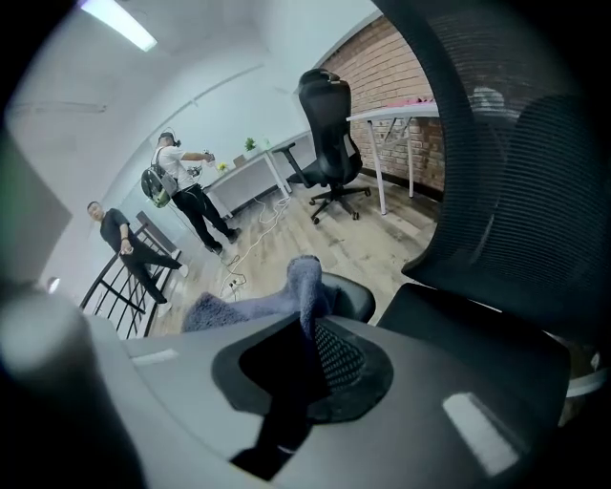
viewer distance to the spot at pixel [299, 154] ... 237 cm
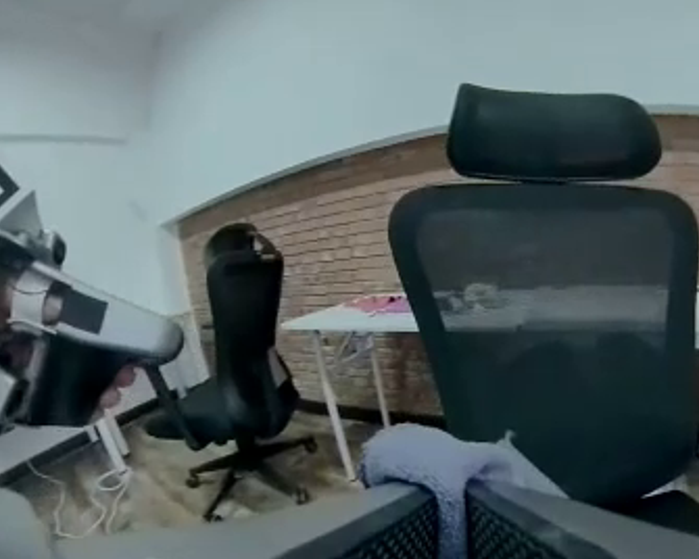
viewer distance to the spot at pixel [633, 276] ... 34 cm
